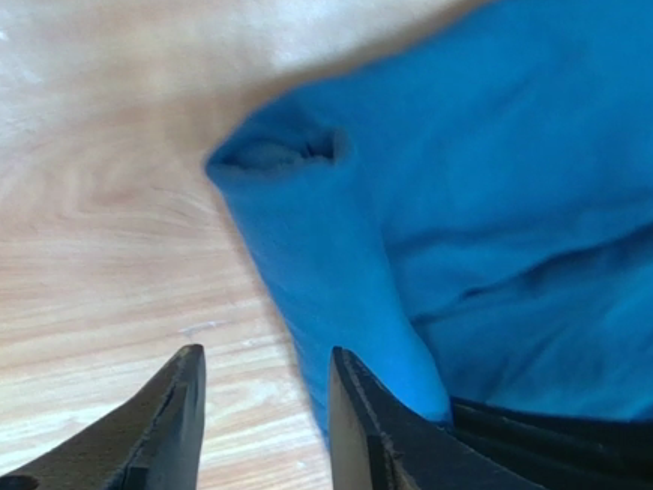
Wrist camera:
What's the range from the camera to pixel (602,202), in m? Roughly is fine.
It's roughly 0.24 m from the lens.
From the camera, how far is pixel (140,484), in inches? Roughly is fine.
About 3 in.
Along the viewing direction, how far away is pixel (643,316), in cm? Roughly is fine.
Somewhere near 27 cm.
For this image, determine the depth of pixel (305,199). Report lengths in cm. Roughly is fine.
The camera is 18 cm from pixel (305,199).
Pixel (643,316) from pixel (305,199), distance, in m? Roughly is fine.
About 0.16 m, straight-line.
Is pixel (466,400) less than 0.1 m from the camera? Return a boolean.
false
